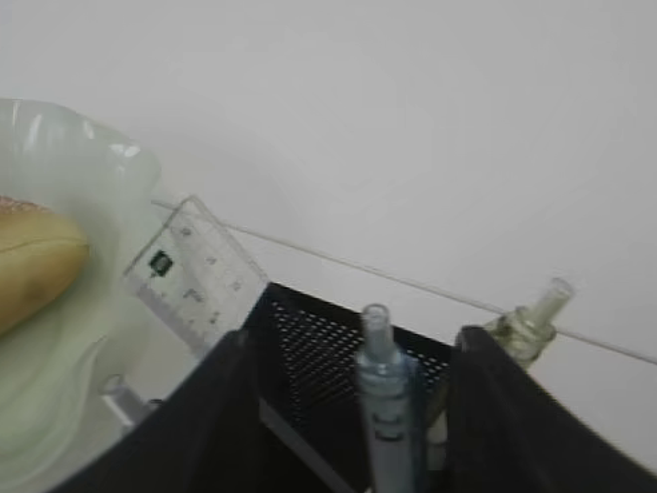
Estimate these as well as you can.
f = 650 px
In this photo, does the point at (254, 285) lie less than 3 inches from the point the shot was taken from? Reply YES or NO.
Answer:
NO.
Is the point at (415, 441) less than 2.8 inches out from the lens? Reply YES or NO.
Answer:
NO.
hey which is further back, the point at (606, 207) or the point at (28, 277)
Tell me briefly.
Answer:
The point at (606, 207), I'd say.
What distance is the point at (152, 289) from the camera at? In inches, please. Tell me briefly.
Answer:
Looks like 6.1 inches.
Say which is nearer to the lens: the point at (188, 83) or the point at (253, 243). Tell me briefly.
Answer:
Closer: the point at (253, 243)
